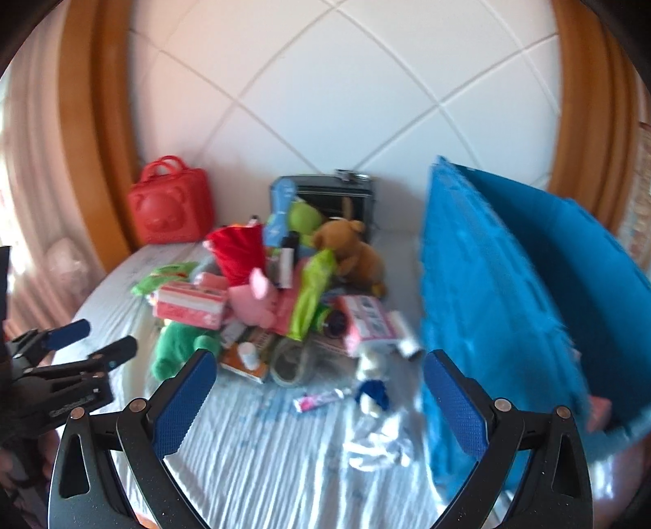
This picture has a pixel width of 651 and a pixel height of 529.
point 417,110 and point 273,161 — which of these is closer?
point 417,110

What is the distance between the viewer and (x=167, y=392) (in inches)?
2.54

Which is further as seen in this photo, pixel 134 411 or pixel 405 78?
pixel 405 78

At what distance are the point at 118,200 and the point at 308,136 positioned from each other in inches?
24.04

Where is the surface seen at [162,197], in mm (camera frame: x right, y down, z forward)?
(-429, -183, 552)

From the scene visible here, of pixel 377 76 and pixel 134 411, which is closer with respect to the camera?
pixel 134 411

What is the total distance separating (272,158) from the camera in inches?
24.07

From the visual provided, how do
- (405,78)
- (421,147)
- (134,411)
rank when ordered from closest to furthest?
(134,411) → (405,78) → (421,147)

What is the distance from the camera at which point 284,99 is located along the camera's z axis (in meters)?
0.52

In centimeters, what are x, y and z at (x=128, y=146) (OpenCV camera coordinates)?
(-56.2, -35.0, 50.1)

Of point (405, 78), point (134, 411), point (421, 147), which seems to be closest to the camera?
point (134, 411)

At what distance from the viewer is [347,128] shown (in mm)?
534

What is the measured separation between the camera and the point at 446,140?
1.623ft

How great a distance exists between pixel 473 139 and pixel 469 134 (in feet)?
0.05

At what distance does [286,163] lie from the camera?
2.013ft

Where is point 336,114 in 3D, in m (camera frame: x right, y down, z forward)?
(0.027, -0.354, 0.518)

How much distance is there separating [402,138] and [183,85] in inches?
23.87

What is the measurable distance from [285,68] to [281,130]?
0.17 m

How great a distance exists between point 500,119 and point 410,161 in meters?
0.27

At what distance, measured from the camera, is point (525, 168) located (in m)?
0.48

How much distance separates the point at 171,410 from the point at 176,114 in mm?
762

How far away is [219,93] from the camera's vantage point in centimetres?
51.9

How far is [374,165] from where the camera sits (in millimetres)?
573
